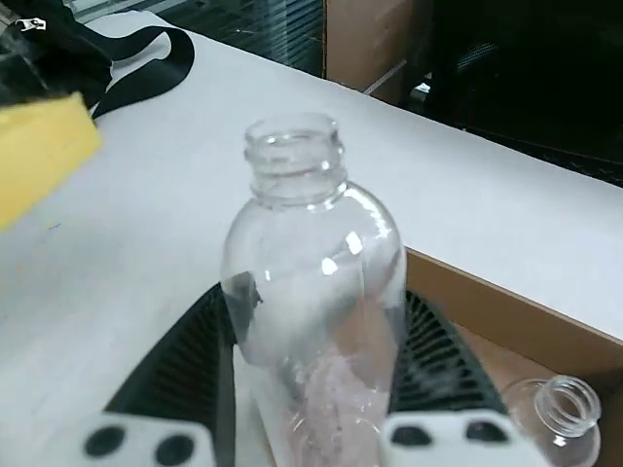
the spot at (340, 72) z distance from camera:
1.430 meters
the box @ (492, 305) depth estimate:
0.290 meters
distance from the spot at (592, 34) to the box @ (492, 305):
0.356 meters
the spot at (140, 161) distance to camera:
0.464 meters
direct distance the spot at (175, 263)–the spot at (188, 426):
0.315 meters
